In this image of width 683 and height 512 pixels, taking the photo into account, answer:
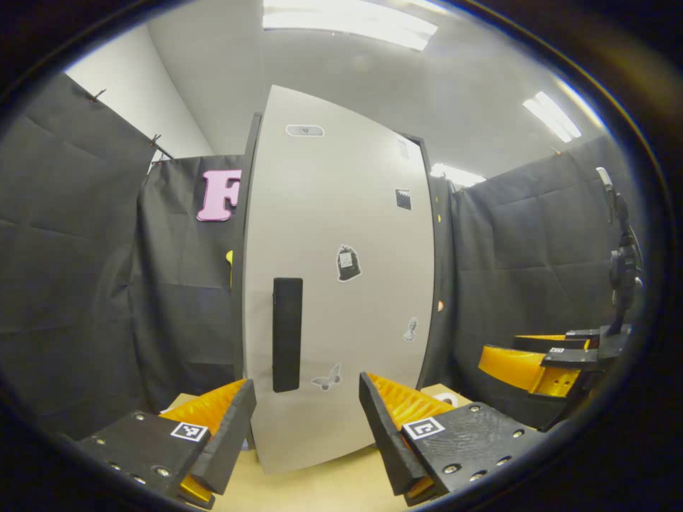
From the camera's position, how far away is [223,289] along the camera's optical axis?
0.939 m

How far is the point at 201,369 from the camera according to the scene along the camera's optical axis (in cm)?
81.8

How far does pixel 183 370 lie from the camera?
0.787 metres

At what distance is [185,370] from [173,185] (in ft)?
3.781

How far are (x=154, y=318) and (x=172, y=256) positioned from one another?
14.65 inches

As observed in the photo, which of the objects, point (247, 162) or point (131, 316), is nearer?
point (247, 162)

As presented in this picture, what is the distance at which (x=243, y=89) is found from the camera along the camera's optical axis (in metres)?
1.619

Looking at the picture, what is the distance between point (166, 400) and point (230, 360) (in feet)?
1.755

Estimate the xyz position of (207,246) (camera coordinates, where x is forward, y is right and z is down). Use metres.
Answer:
(0.969, -0.649, -0.055)

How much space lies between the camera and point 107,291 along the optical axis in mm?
594

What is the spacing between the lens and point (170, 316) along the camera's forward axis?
819 mm

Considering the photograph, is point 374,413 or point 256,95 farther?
point 256,95

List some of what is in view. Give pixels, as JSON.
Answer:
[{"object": "pale wooden tabletop", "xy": [327, 491]}]

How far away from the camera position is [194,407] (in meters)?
0.077

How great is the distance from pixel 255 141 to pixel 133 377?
4.250ft

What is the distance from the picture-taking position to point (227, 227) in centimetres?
102.5

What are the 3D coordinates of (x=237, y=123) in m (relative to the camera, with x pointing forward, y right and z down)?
(2.210, -1.223, -1.950)

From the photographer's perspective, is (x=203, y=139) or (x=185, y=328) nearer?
(x=185, y=328)
